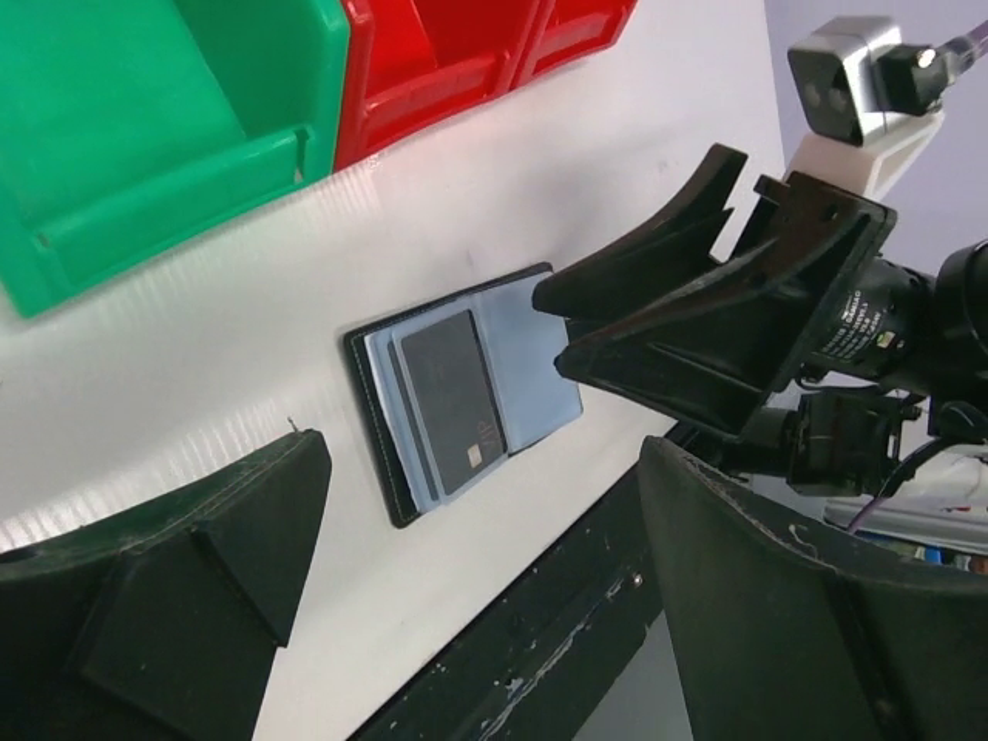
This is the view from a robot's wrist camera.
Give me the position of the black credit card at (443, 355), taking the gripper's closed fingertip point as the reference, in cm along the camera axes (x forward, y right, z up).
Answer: (16.3, -2.5, 2.7)
